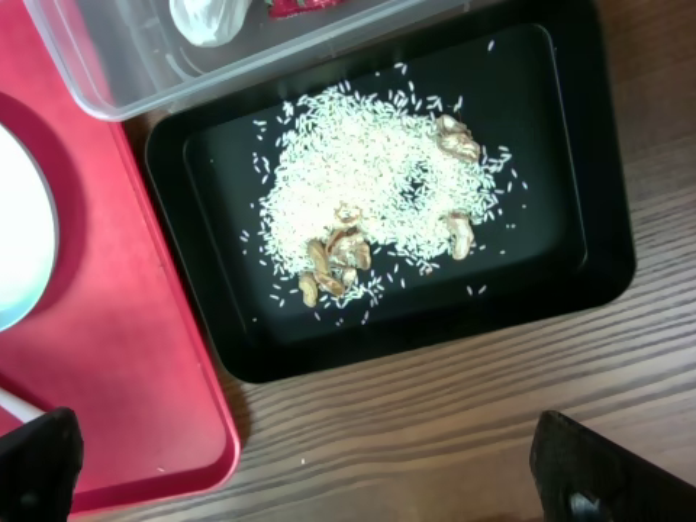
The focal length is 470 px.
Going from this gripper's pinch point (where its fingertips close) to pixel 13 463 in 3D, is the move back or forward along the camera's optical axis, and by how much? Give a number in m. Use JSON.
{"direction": "back", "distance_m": 0.026}

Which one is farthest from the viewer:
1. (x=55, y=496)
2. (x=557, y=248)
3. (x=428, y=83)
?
(x=557, y=248)

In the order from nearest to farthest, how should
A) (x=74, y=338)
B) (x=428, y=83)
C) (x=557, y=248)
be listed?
1. (x=428, y=83)
2. (x=557, y=248)
3. (x=74, y=338)

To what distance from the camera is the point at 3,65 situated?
1.001 feet

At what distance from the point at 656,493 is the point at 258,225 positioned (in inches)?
11.36

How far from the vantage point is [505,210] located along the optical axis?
32.4cm

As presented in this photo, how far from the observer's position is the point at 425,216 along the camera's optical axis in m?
0.325

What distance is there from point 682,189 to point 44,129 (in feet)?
1.422

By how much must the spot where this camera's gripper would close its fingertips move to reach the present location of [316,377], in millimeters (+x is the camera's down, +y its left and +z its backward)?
(55, 16, -266)

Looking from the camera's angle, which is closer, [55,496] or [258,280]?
[55,496]

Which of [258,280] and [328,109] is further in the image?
[258,280]

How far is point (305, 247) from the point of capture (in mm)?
332

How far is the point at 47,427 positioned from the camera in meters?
0.079

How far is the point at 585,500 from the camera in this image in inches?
3.26

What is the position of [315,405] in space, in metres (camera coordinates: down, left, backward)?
(0.113, 0.026, -0.366)

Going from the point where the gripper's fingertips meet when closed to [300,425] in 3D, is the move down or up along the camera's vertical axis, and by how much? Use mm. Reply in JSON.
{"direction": "down", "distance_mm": 96}

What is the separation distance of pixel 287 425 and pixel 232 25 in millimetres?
290

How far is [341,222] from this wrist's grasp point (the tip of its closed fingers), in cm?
23.9

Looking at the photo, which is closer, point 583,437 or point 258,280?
point 583,437

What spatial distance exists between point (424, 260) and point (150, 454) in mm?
278

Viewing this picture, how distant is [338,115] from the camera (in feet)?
1.015

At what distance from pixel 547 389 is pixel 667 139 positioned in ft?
0.605

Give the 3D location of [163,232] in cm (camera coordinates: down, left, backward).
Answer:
(-2.0, 13.3, -32.8)

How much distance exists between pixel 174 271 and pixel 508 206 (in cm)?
23.6

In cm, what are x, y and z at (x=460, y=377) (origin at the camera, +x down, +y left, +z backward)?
(8.6, -8.2, -35.7)

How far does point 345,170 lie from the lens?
31.8cm

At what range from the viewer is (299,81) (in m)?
0.299
